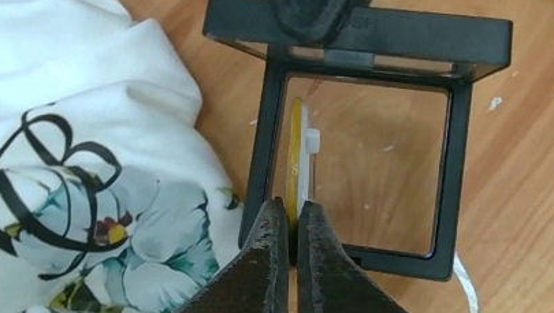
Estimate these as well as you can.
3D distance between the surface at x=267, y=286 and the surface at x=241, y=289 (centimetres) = 0.4
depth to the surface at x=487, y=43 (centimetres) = 12.3
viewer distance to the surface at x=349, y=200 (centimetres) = 22.4
